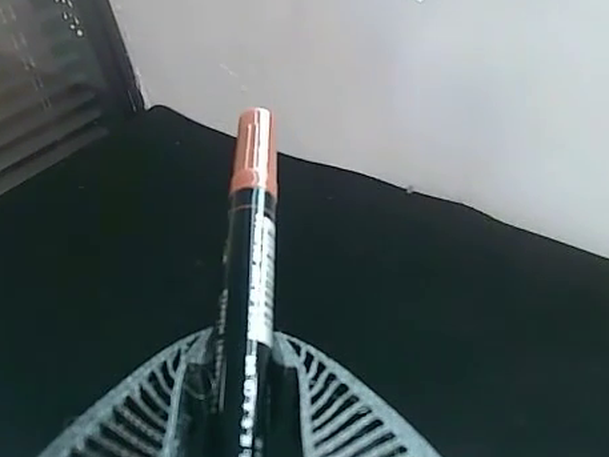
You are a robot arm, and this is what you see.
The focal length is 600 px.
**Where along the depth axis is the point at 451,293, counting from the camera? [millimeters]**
About 407 millimeters from the camera.

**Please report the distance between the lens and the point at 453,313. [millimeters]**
Somewhere near 394 millimeters.

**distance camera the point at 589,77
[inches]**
13.2 inches.

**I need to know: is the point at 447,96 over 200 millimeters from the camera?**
Yes.

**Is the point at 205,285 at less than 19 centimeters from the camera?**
No.

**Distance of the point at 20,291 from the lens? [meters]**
Close to 0.472 meters.

